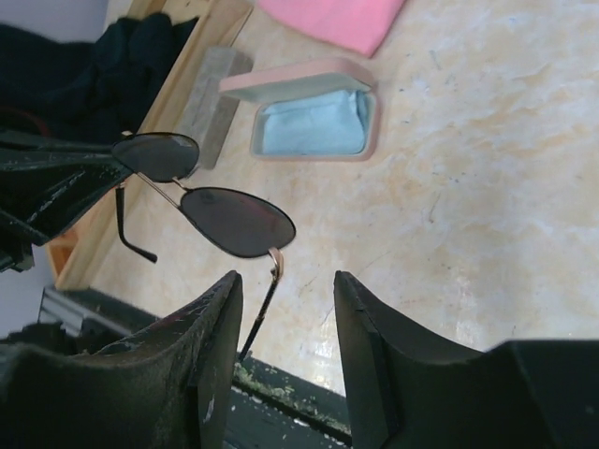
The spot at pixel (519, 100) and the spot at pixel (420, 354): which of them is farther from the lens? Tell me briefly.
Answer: Farther: the spot at pixel (519, 100)
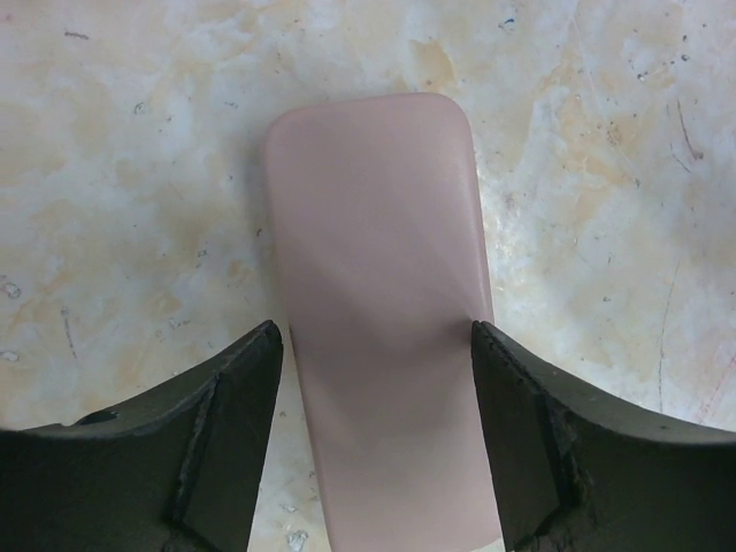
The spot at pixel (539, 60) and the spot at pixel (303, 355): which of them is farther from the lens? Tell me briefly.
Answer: Farther: the spot at pixel (539, 60)
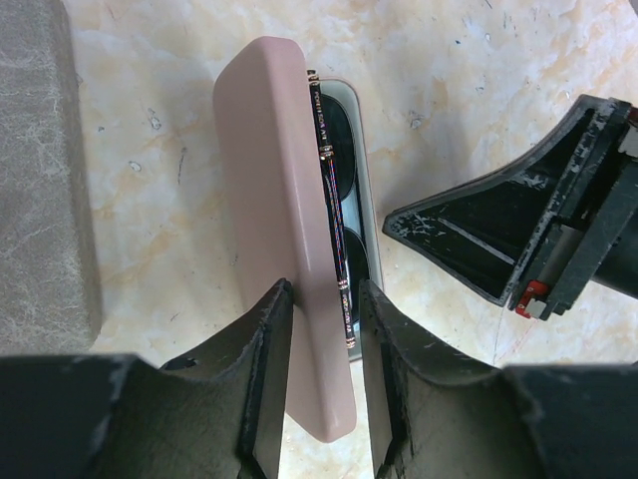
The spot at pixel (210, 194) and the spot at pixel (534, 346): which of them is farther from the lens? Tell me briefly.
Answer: Farther: the spot at pixel (534, 346)
